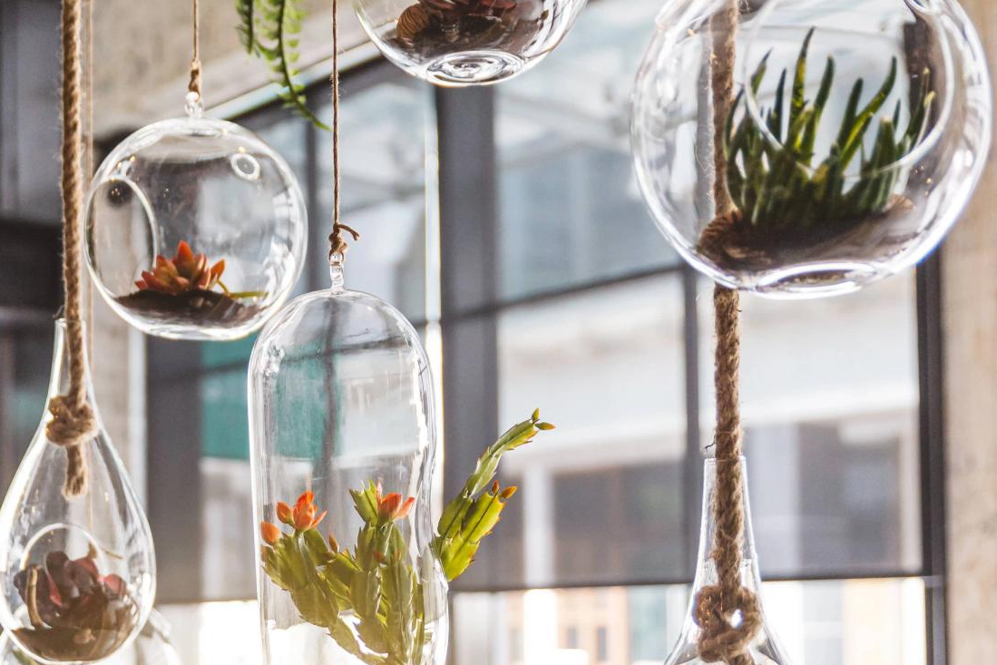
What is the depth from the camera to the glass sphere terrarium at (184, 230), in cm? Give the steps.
Opposite edges: (193, 91), (193, 340)
True size across the view ≈ 14.5 cm
Size in pixels = 340 - 91 = 249 px
Focal length ≈ 1480 px
Depth = focal length · true size / size in pixels = 1480 · 14.5 / 249 = 86.2 cm
